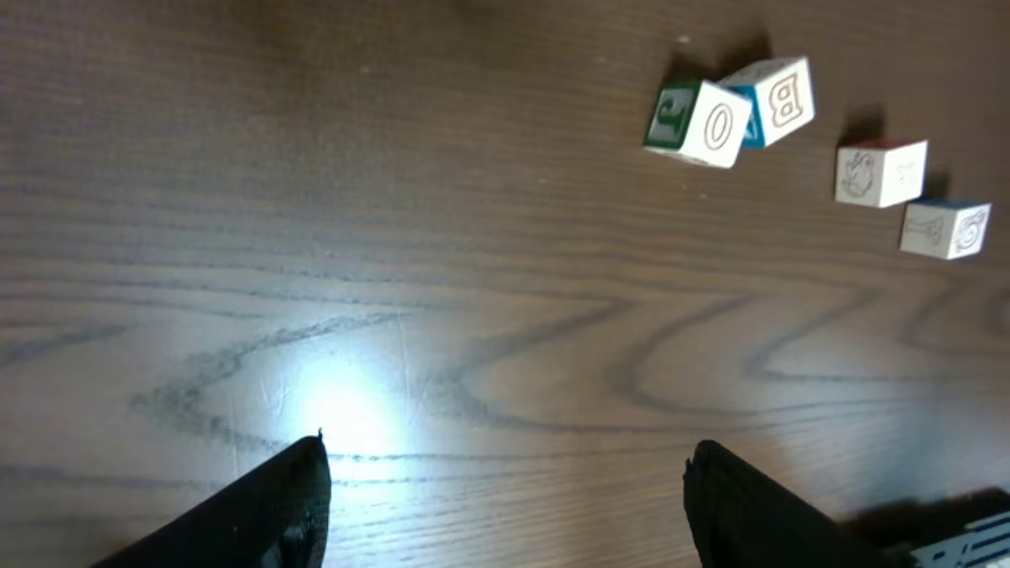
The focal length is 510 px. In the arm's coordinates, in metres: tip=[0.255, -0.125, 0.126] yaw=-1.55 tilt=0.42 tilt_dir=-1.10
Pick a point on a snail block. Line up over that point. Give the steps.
Snail block: at (944, 223)
Where the gripper would land: (385, 280)
Error right in the picture ~ 0.322 m
Error up in the picture ~ 0.013 m
Picture right, in the arm's axes = (cos(yaw), sin(yaw)) = (cos(-1.55), sin(-1.55)) = (0.021, -1.000)
Picture up, in the arm's axes = (-sin(yaw), cos(yaw)) = (1.000, 0.021)
Move = error right * picture right + error up * picture up = 0.322 * (0.021, -1.000) + 0.013 * (1.000, 0.021) = (0.020, -0.322) m
Goal = tip + move = (0.255, -0.125) + (0.020, -0.322) = (0.275, -0.447) m
Length of the move = sqrt(0.020**2 + (-0.322)**2) = 0.323 m
Already lined up (within 0.02 m)? 0.323 >= 0.02, so no
